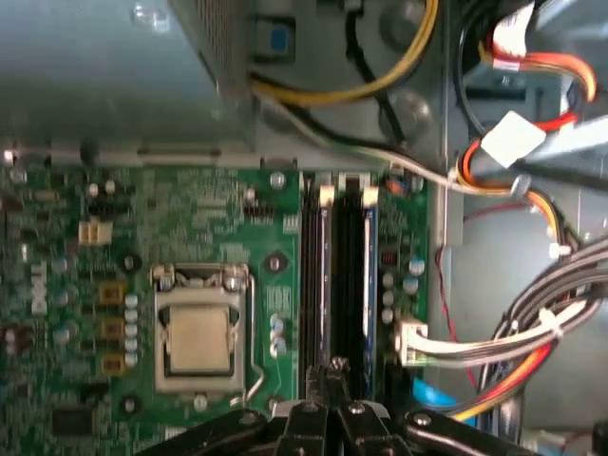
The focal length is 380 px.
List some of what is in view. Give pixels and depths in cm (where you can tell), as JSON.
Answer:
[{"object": "bundled cables", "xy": [532, 324]}, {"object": "white latches", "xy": [370, 197], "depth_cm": 17.9}, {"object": "green motherboard", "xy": [115, 238], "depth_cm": 19.4}, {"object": "square processor socket", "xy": [200, 332], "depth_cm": 19.1}]

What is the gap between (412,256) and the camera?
198 millimetres

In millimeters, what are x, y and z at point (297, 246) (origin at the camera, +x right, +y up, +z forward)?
(-3, -7, 197)

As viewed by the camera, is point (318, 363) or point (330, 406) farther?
point (318, 363)

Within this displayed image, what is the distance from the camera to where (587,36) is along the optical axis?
148mm

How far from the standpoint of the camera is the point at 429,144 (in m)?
0.210

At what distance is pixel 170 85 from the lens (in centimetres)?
10.0

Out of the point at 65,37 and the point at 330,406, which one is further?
the point at 330,406

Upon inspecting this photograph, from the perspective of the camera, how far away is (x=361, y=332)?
0.608 ft

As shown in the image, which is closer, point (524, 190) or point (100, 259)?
point (524, 190)

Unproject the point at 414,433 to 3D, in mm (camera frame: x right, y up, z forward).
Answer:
(28, -50, 93)

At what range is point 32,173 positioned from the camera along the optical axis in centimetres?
19.1

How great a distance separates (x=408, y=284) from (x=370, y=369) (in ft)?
0.151

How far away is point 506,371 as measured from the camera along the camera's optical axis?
0.153 m

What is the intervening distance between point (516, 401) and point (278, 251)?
0.124 meters

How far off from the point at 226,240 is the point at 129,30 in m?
0.132

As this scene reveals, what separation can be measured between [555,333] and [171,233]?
0.178m

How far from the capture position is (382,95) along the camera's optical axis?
20.5 cm
